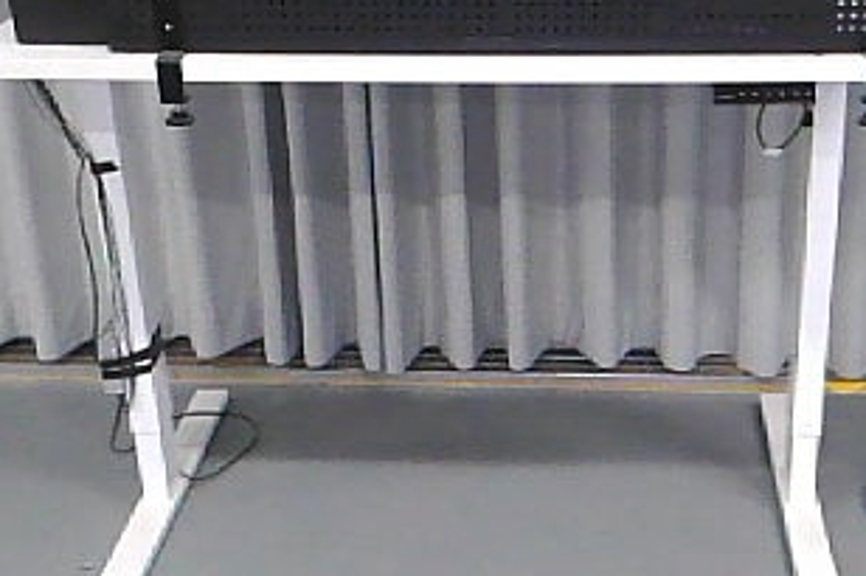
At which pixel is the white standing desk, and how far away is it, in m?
(158, 428), 2.229 m
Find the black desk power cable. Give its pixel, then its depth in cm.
(133, 349), 215.0 cm
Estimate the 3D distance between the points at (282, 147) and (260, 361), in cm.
43.8
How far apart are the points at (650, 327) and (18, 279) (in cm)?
127.2
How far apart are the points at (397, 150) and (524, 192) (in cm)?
23.9
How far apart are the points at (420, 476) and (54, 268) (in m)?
0.856
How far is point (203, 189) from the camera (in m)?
2.551
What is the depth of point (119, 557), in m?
2.168
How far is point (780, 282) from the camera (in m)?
2.543
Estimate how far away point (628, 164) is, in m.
2.538
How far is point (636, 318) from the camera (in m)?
2.659
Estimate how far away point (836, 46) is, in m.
1.653
